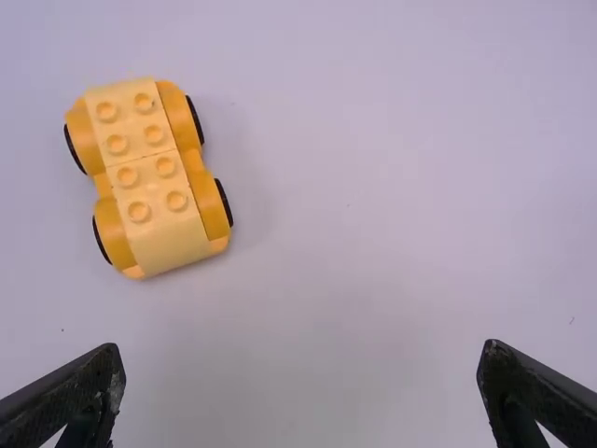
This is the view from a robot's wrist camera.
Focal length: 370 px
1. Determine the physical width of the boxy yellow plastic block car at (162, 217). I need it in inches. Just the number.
2.0
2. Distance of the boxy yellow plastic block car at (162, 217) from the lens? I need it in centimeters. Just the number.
15.8
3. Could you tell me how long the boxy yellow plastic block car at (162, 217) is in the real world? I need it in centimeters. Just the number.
8.8
